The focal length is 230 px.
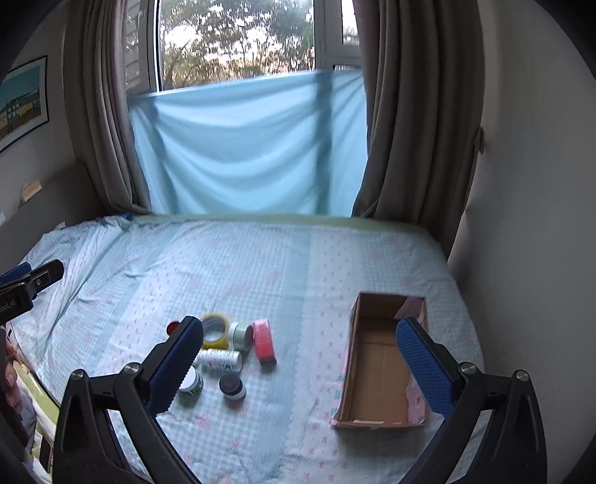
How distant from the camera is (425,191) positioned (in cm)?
84.0

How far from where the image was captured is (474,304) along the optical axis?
684 mm

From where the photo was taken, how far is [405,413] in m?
0.368

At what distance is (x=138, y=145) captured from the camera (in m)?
0.973

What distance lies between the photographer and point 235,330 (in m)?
0.508

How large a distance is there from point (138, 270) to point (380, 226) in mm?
991

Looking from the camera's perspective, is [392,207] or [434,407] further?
[392,207]

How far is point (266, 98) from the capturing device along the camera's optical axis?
0.844m

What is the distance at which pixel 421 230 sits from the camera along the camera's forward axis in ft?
2.857

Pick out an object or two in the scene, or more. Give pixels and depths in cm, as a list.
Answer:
- empty cardboard box (380, 372): 45.7 cm

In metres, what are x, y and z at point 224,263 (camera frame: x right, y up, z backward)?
(-0.252, -0.028, -0.765)

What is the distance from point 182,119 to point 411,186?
1146 mm

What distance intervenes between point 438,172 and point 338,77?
0.582m

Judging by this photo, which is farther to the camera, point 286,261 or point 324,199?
point 324,199

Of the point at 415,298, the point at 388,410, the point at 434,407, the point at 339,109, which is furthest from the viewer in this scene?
the point at 339,109

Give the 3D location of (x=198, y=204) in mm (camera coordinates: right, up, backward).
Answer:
(-588, 301, -1247)

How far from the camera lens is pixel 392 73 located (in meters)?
0.533

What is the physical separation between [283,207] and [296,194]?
4.36 inches
